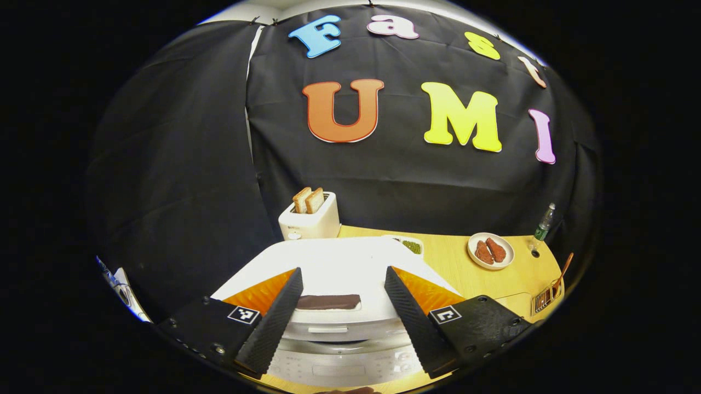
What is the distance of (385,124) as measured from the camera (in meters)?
0.535

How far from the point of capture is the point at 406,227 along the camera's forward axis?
26.65 inches

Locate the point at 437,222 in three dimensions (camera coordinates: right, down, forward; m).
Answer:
(0.352, 0.101, 0.636)

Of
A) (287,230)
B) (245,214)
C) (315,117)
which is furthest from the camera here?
(245,214)

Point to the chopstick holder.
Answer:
(543, 298)

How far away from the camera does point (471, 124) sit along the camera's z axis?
1.494ft

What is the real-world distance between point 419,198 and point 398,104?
1.293 feet

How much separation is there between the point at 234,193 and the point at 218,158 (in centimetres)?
17.2

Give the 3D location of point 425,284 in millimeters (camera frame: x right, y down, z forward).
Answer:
(57, 72, 108)

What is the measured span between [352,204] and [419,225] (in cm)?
28.5

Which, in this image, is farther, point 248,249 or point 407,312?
point 248,249

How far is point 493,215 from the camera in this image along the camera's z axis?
555 millimetres

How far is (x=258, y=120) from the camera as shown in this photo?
563mm

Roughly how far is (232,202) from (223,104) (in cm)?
44.9

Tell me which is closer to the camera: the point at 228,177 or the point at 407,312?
the point at 407,312

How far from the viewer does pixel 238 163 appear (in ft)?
1.890

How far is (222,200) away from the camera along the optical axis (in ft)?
1.795

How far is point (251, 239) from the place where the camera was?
679 mm
